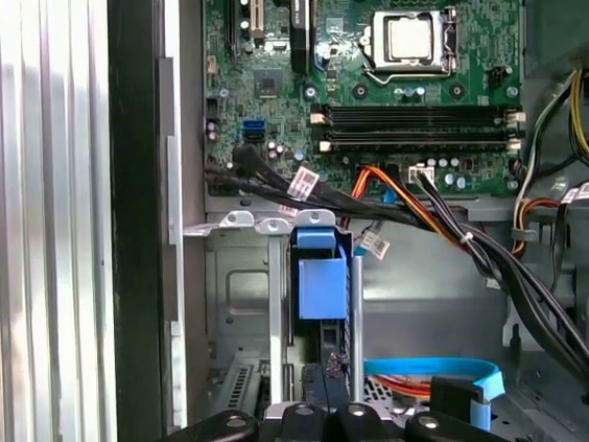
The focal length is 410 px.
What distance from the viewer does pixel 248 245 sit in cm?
33.5

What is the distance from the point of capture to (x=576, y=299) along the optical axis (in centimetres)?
32.1

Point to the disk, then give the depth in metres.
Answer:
(322, 280), 0.181 metres

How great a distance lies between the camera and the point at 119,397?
0.541 feet

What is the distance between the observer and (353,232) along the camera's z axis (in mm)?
276

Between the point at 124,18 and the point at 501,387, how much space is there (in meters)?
0.203

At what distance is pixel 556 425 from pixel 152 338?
9.97 inches

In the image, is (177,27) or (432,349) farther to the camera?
(432,349)

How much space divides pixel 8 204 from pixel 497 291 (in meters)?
0.411

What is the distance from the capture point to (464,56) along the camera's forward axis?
0.315 m

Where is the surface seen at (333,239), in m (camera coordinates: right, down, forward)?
(0.017, 0.008, 0.177)

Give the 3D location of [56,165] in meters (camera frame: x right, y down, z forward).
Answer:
(-0.196, -0.046, 0.339)

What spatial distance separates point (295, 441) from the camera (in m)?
0.095

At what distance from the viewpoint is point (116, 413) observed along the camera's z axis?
165 millimetres

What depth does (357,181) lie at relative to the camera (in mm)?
284

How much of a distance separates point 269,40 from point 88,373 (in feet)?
1.013

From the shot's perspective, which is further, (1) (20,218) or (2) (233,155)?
(1) (20,218)

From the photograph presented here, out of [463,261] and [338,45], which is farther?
[463,261]
